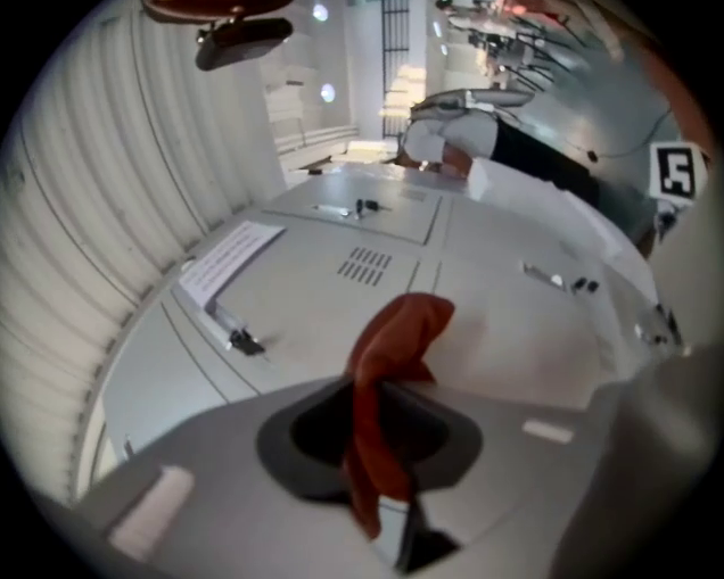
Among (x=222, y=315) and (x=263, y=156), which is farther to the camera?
(x=263, y=156)

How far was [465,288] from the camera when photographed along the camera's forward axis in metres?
0.215

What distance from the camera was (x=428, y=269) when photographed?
0.785 ft

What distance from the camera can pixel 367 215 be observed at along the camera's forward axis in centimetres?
33.8

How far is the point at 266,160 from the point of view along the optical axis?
40.59 inches

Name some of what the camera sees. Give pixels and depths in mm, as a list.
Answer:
- paper label (227, 259): 281 mm
- cloth (389, 374): 97 mm
- door (499, 329): 173 mm

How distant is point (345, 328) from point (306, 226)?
0.240 metres

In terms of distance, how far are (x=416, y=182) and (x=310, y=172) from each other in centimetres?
214.9

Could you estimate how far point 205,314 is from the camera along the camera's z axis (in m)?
0.206

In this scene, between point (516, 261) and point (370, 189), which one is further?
point (370, 189)

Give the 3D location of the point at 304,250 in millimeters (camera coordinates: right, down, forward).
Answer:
(-98, -66, 280)

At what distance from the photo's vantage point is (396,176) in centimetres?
68.6

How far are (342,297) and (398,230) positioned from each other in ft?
0.565

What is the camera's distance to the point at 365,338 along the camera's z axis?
110 millimetres

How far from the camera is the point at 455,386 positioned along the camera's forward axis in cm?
14.1

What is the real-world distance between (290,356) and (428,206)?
40.4 centimetres

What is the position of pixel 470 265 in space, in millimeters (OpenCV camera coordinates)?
(171, -38, 241)

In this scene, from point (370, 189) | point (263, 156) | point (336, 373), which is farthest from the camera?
point (263, 156)
